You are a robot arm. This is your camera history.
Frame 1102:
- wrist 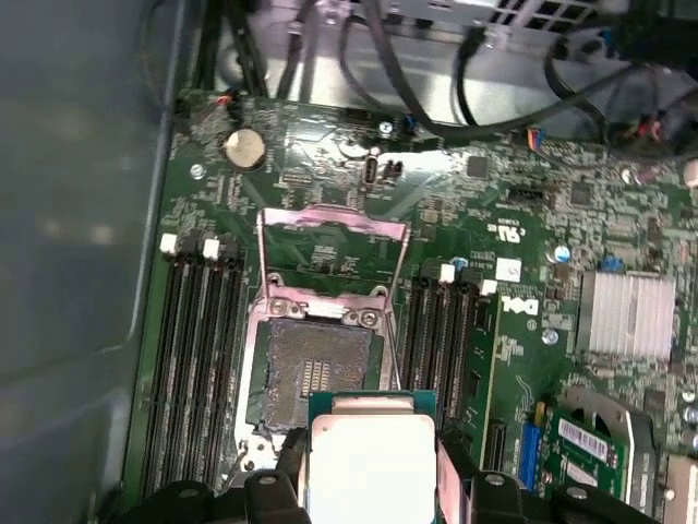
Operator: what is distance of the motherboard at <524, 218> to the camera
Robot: approximately 23.2 cm
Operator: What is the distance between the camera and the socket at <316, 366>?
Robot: approximately 22.2 cm
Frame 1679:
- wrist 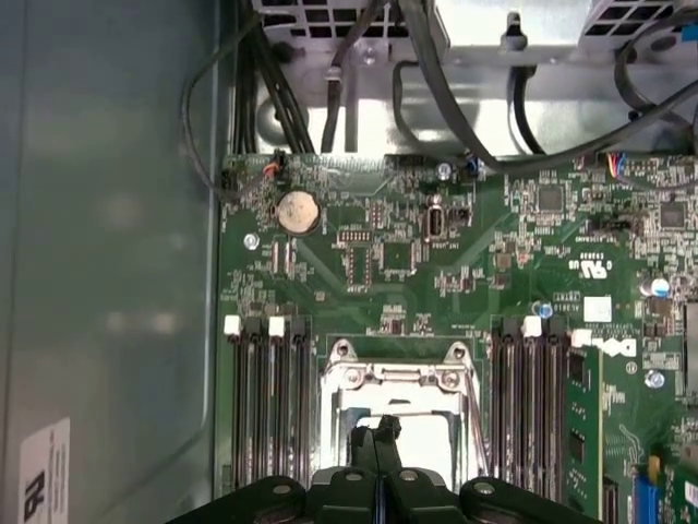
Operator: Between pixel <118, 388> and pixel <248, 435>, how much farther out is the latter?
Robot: approximately 7.6 cm
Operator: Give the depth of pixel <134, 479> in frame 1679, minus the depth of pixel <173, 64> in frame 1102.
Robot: -7.6 cm
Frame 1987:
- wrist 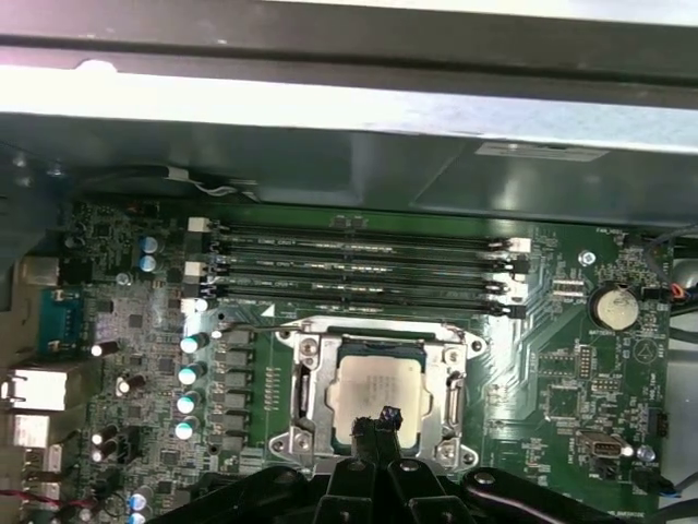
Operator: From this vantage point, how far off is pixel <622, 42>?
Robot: approximately 6.3 cm
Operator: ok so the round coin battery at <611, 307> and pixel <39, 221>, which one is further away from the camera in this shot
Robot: the round coin battery at <611, 307>
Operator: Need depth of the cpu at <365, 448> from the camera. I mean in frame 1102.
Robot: approximately 14.3 cm
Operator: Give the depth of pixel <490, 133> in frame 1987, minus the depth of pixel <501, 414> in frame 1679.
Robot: -14.1 cm
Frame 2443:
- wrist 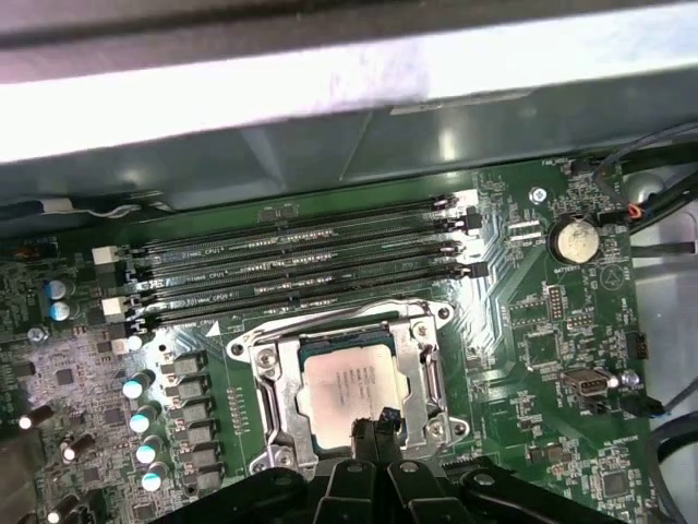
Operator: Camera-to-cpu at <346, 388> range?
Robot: approximately 19.1 cm
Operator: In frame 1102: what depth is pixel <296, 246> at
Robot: approximately 22.7 cm
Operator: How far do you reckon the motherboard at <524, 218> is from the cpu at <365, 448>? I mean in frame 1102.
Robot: approximately 15.3 cm
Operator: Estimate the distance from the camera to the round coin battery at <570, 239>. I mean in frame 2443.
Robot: approximately 19.8 cm
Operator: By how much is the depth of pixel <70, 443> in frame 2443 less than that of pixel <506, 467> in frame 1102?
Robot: 4.5 cm
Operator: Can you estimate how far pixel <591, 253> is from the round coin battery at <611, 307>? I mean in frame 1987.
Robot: approximately 2.8 cm
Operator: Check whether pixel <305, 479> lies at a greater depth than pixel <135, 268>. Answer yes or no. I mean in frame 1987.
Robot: no
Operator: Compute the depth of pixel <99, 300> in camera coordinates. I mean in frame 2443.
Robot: approximately 18.6 cm
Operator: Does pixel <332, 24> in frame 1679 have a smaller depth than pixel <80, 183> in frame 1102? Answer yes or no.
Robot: no
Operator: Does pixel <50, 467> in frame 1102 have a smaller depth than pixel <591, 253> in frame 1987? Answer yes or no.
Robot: yes
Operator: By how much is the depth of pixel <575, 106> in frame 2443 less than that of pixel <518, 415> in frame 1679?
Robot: 9.5 cm
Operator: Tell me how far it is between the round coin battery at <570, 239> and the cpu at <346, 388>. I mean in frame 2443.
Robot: approximately 12.3 cm
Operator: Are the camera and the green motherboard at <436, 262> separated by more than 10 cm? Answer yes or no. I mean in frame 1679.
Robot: yes
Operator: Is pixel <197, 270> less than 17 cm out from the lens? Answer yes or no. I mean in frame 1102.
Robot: no
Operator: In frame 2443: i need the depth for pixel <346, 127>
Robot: approximately 9.5 cm
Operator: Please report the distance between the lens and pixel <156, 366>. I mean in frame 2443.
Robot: approximately 19.1 cm
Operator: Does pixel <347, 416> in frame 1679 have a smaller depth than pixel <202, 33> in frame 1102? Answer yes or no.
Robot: yes
